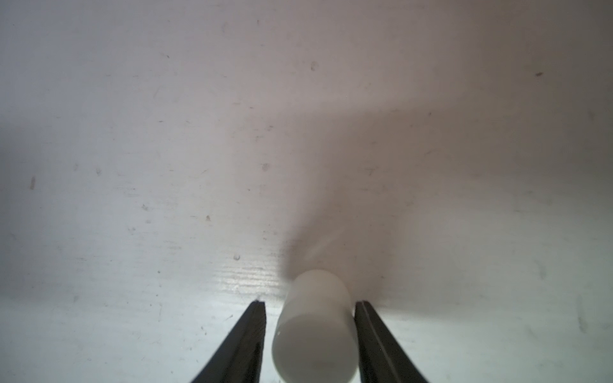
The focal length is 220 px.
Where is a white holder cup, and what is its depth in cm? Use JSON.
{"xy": [316, 354], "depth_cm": 8.2}
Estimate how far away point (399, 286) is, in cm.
11.1
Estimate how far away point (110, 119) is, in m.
0.112
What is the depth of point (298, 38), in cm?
10.1
